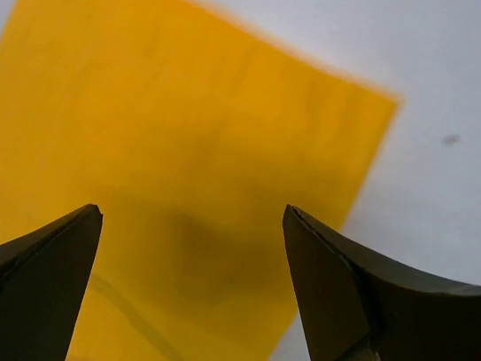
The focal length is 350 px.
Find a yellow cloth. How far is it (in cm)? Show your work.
Pixel: (123, 100)
Opposite edges: (79, 316), (222, 21)
Apparent span = sqrt((222 - 79)^2 + (316 - 21)^2) = 328 px
Physical span ≈ 24.7 cm
Depth = focal length * physical span / apparent span = 350 * 24.7 / 328 = 26.4 cm
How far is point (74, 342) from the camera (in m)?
0.279
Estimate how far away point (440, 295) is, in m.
0.052
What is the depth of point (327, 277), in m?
0.097
